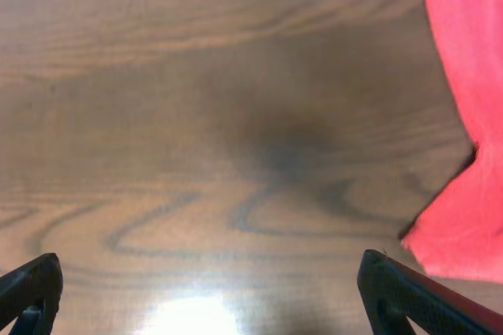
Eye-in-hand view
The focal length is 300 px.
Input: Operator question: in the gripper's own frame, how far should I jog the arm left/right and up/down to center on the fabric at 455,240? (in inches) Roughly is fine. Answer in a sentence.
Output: The alignment correction needed for the fabric at 455,240 in the end effector's frame is 8 inches to the right and 4 inches down.
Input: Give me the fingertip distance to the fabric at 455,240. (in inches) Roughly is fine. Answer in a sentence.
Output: The straight-line distance between the gripper tips and the fabric at 455,240 is 11 inches.
